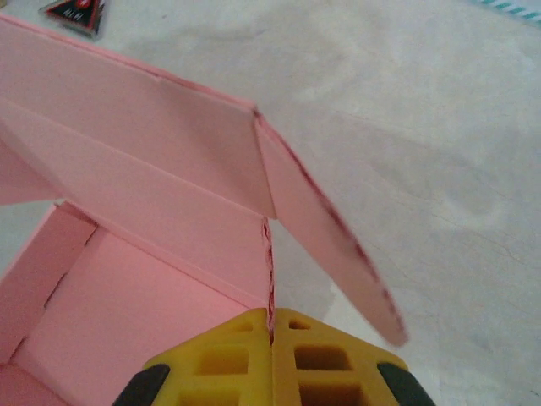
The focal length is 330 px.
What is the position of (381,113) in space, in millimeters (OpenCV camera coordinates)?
(89, -70, 255)

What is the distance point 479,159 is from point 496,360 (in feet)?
0.433

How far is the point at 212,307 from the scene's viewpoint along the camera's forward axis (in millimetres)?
202

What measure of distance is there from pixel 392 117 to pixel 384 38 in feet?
0.263

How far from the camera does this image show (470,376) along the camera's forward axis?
0.188 m

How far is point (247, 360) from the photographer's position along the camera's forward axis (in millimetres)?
69

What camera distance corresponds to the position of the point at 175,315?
0.203 m

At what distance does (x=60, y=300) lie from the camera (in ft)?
0.706

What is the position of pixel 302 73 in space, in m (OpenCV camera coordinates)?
(0.030, -0.109, 0.275)

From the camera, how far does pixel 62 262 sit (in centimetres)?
21.8

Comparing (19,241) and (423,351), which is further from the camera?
(19,241)

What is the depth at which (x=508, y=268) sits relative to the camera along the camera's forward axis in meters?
0.207

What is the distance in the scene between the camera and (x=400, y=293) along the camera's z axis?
0.681 ft

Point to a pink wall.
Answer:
(169,221)

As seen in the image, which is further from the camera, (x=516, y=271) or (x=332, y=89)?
(x=332, y=89)

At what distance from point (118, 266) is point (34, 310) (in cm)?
5.8

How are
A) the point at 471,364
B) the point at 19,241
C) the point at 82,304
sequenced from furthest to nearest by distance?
the point at 19,241
the point at 82,304
the point at 471,364

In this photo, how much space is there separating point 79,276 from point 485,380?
0.257 meters
